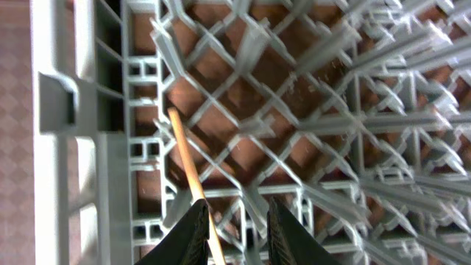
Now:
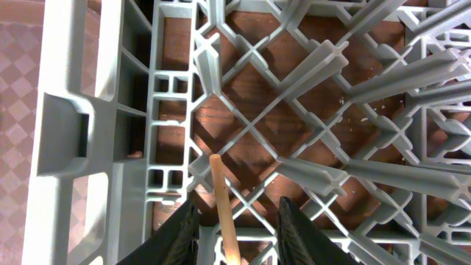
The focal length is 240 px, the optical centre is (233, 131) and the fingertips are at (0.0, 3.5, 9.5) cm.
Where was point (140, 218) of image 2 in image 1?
[126, 183]
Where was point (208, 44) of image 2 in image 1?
[162, 28]
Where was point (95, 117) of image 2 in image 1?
[79, 93]
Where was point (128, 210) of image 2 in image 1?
[114, 173]
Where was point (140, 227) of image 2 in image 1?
[127, 190]
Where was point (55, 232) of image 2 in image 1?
[58, 176]
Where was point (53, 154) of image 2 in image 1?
[50, 120]
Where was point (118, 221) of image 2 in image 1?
[107, 181]
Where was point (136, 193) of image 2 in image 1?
[120, 161]
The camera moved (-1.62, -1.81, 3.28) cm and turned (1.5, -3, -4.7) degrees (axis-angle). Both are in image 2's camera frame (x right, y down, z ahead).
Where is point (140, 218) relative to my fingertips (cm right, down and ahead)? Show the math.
In image 1: (126, 183)
Lens distortion: small
Without the rotation = (126, 183) rotated by (-1.5, 3, 4.7) degrees = (136, 180)
Disparity in y = 180 - 218 = -38 px
Pixels from centre = 180 - 131 = 49 px
Depth = (focal length · move down - pixels from centre · move ahead) / disparity = (240 · (-1.81) - 49 · 3.28) / (-38) = (-434.4 - 160.72) / (-38) = -595.12 / (-38) = 15.7 cm
Right of the camera = (x - centre x) · depth / focal length = (140 - 233) · 15.7 / 240 = -6.1 cm
Down from the camera = (y - centre y) · depth / focal length = (218 - 131) · 15.7 / 240 = 5.7 cm
Offset = (right, down, depth) - fingertips = (-6.1, 5.7, 15.7) - (0.0, 3.5, 9.5) = (-6.1, 2.2, 6.2) cm
Between the fingers? no
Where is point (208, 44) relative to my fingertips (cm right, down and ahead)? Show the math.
In image 1: (162, 28)
Lens distortion: small
Without the rotation = (162, 28) rotated by (-1.5, 3, 4.7) degrees = (184, 32)
Disparity in x = 184 - 208 = -24 px
Pixels from centre = 184 - 233 = -49 px
Depth = (focal length · move right - pixels from centre · move ahead) / disparity = (240 · (-1.62) - (-49) · 3.28) / (-24) = (-388.8 - (-160.72)) / (-24) = -228.08 / (-24) = 9.5 cm
Right of the camera = (x - centre x) · depth / focal length = (208 - 233) · 9.5 / 240 = -1.0 cm
Down from the camera = (y - centre y) · depth / focal length = (44 - 131) · 9.5 / 240 = -3.4 cm
Offset = (right, down, depth) - fingertips = (-1.0, -3.4, 9.5) - (0.0, 3.5, 9.5) = (-1.0, -6.9, 0.0) cm
Between the fingers? no
